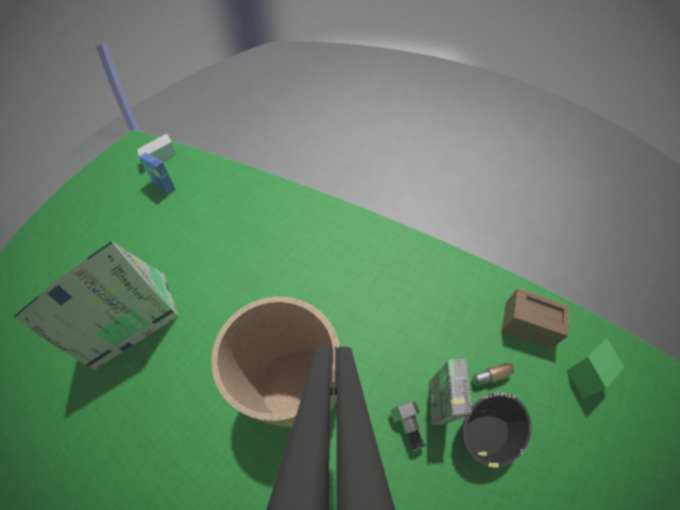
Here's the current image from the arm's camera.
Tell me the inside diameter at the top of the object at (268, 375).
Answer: 7.0 centimeters
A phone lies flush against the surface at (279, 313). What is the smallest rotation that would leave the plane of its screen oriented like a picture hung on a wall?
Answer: 1 degree
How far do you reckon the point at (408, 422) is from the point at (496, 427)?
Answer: 7.8 centimeters
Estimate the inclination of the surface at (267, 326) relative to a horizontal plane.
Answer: 88 degrees
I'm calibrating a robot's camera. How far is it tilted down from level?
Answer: 52 degrees
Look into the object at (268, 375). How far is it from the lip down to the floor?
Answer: 8.1 centimeters
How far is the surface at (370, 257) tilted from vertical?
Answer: 90 degrees
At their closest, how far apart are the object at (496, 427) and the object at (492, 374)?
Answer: 1.5 centimeters
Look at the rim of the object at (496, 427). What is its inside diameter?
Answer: 5.3 centimeters
